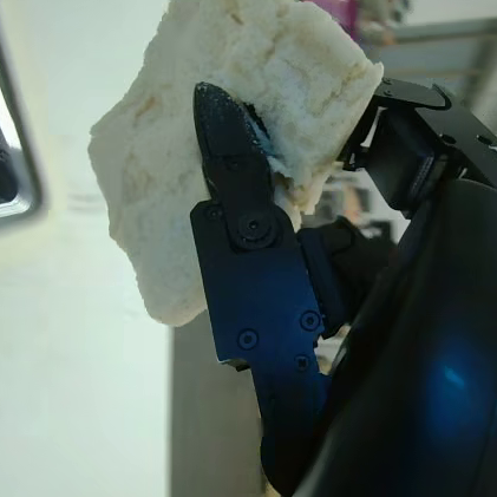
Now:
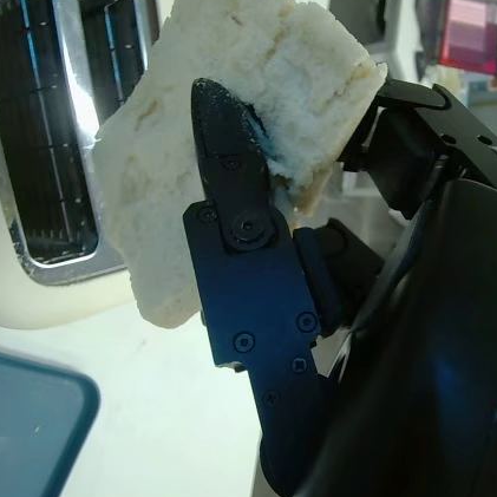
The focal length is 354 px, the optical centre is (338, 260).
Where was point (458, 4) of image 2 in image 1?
out of view
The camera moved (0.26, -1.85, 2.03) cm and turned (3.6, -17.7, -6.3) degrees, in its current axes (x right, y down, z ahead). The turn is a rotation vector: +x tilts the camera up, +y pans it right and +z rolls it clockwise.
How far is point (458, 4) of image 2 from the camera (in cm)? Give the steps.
Same point in image 1: out of view, so can't triangulate
Depth by eye ≈ 132.2 cm
